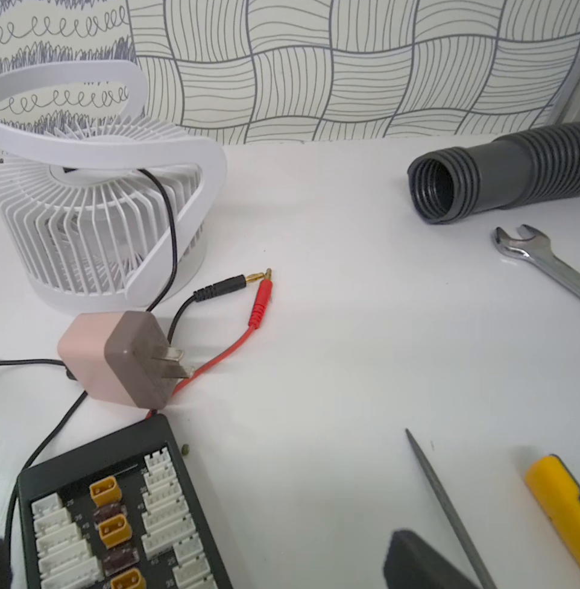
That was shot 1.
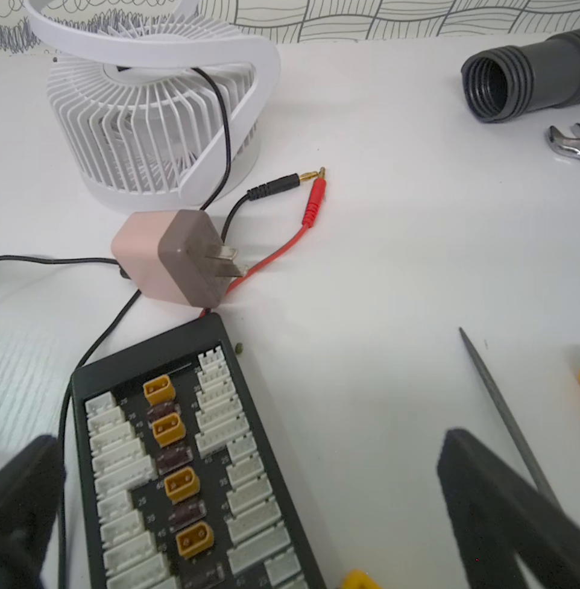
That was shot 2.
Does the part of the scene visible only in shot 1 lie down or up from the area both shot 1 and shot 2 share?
up
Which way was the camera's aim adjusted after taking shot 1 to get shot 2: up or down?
down
